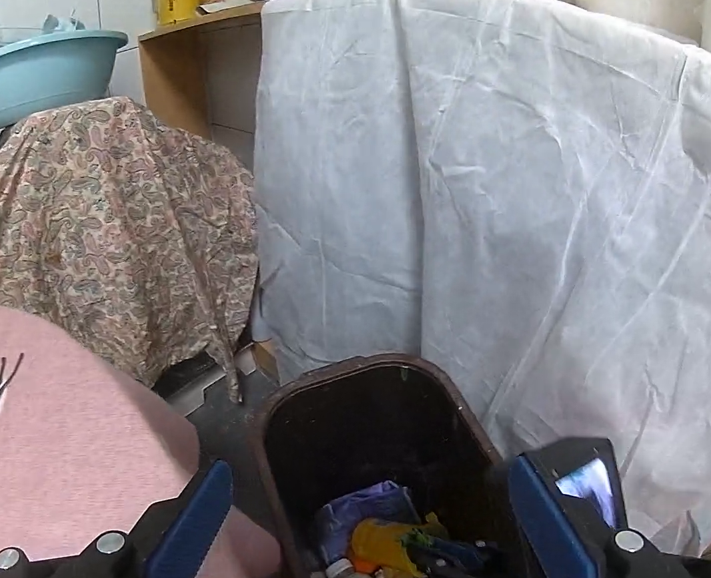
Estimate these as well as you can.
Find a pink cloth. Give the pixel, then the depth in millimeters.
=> 37,448, 166 mm
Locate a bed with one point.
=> I don't see a bed.
